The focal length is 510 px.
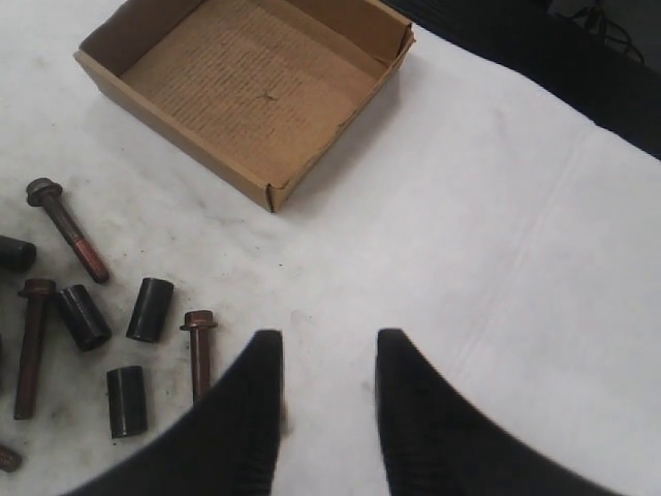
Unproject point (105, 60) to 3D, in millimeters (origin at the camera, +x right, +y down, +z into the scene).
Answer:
(-150, -109, 339)

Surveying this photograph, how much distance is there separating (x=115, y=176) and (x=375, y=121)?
17.8cm

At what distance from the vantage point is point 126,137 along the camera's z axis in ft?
1.114

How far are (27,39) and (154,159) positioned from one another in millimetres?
136

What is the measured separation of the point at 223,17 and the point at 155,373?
0.844ft

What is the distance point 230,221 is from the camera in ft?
1.059

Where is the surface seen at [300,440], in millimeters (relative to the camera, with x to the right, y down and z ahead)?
(-17, 119, 279)

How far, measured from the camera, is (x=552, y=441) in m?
0.287

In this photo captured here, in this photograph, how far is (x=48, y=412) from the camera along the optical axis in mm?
276

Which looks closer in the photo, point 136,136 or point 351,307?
point 351,307

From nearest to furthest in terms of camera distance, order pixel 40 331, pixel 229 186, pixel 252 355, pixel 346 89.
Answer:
pixel 252 355
pixel 40 331
pixel 229 186
pixel 346 89

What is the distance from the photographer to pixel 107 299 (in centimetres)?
30.0

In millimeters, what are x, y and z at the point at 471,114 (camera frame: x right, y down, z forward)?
(101, -79, 364)

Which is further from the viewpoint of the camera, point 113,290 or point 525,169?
point 525,169

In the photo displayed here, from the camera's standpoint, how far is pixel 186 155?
1.109 feet

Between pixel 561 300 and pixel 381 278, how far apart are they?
113 mm

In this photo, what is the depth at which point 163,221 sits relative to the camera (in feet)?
1.049

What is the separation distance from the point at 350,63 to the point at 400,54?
0.044m

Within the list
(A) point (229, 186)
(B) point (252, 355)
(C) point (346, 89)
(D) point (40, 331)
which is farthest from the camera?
(C) point (346, 89)

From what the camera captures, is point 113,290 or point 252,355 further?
point 113,290

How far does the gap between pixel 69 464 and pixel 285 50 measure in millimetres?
294

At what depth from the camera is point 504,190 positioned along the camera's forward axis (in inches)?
13.52

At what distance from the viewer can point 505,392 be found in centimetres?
29.5
